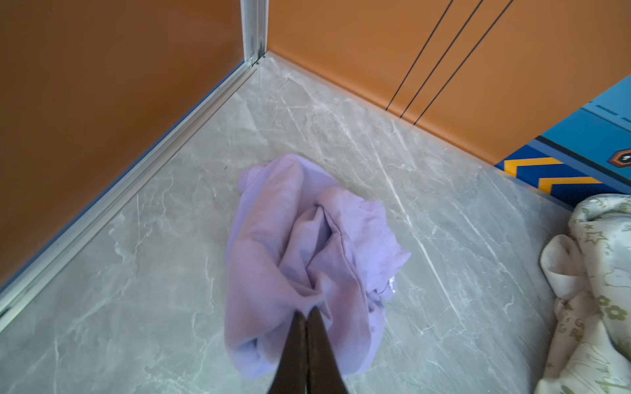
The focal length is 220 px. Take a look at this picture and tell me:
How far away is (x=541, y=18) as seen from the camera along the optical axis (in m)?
0.32

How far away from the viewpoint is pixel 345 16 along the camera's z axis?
16.53 inches

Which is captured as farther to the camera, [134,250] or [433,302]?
[433,302]

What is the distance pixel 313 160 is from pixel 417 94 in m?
0.28

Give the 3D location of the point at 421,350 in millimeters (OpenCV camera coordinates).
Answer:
(149, 194, 290)

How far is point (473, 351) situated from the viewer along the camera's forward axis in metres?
0.30

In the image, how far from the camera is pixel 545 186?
1.626 feet

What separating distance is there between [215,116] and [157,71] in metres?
0.10

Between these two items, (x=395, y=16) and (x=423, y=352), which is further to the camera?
(x=395, y=16)

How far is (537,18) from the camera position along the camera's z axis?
32.2 centimetres

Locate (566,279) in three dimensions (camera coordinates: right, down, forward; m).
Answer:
(0.403, 0.126, 0.345)

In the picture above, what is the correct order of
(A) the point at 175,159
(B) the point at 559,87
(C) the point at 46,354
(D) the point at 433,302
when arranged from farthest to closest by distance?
(B) the point at 559,87, (A) the point at 175,159, (D) the point at 433,302, (C) the point at 46,354

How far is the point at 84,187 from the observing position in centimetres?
31.3

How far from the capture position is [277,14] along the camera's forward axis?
0.47m

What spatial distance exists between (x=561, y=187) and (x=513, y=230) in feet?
0.66

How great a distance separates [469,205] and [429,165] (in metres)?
0.10

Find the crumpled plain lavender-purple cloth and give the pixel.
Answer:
(273,246)

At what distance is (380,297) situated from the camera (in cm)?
29.2
